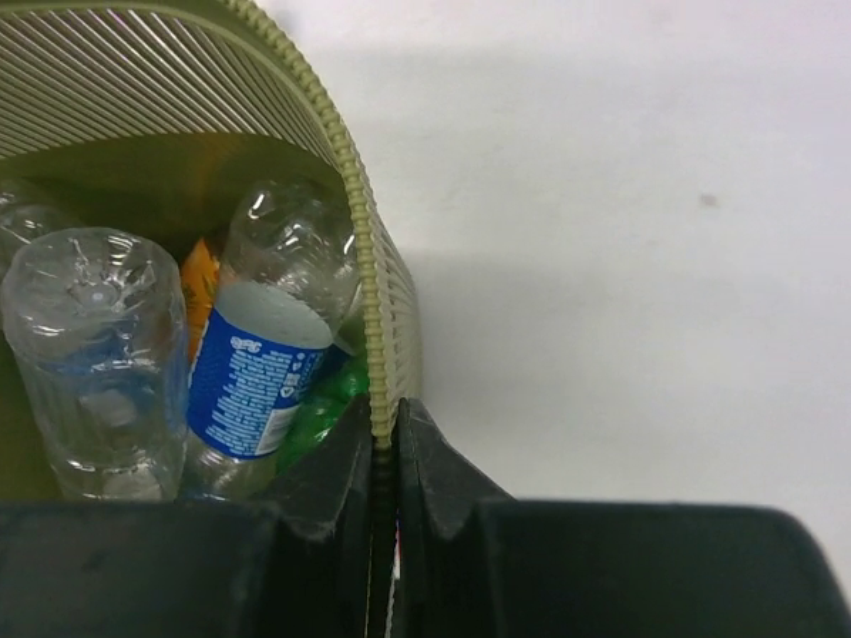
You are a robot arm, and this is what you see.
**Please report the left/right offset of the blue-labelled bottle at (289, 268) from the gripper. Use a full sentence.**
I need to move sideways to line up with the blue-labelled bottle at (289, 268), and the move is 4.6 cm left.

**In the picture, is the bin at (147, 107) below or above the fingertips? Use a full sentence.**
In the picture, the bin at (147, 107) is above the fingertips.

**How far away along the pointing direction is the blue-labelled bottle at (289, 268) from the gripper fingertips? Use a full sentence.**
The forward distance from the fingertips along the approach axis to the blue-labelled bottle at (289, 268) is 10.6 cm.

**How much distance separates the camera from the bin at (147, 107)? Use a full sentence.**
The camera sees the bin at a depth of 20.1 cm.

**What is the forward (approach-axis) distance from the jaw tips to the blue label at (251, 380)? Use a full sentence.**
The blue label at (251, 380) lies ahead of the gripper tips, along the gripper axis, by 7.6 cm.

